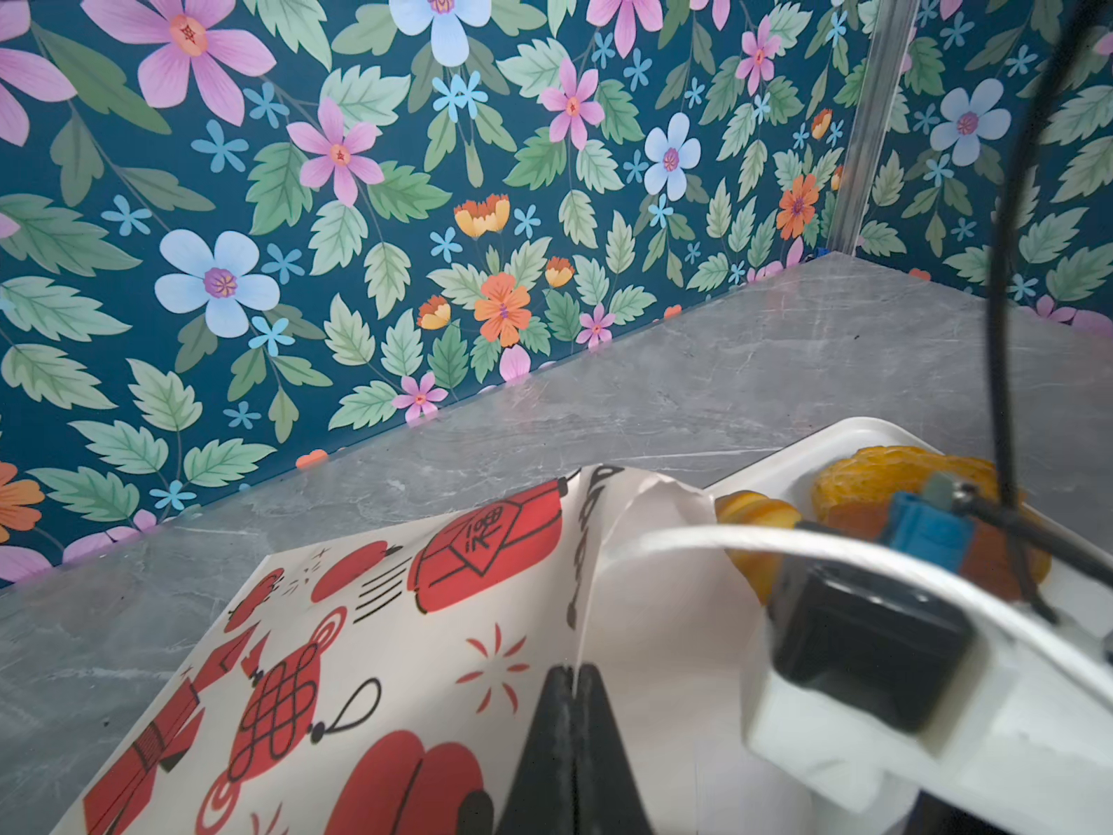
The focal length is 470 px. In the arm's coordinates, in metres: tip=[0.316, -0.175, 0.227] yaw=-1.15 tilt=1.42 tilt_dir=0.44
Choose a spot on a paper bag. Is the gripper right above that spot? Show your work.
Paper bag: at (340, 716)
Where the gripper would land: below the image
Offset right in the image: about -0.072 m
Offset up in the image: about 0.019 m
Image right, in the arm's axes = (cos(yaw), sin(yaw)) = (cos(-1.15), sin(-1.15)) = (0.408, -0.913)
Image up, in the arm's axes = (-sin(yaw), cos(yaw)) = (0.913, 0.408)
Move = offset right * image right + offset up * image up = -0.072 * (0.408, -0.913) + 0.019 * (0.913, 0.408) = (-0.012, 0.073) m
Goal = tip + move = (0.316, -0.175) + (-0.012, 0.073) = (0.304, -0.102) m
Length of the move = sqrt((-0.012)^2 + 0.073^2) = 0.074 m
Lined up (within 0.02 m)? 0.074 >= 0.02, so no
